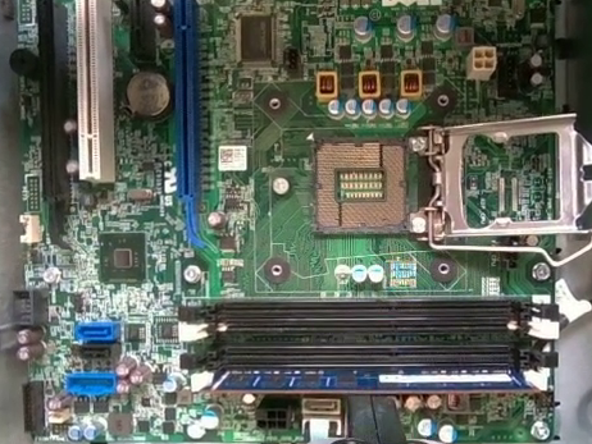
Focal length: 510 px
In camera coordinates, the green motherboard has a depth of 0.231 m.
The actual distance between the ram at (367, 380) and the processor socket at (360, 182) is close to 0.087 m.
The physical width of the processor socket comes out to 0.040 m.
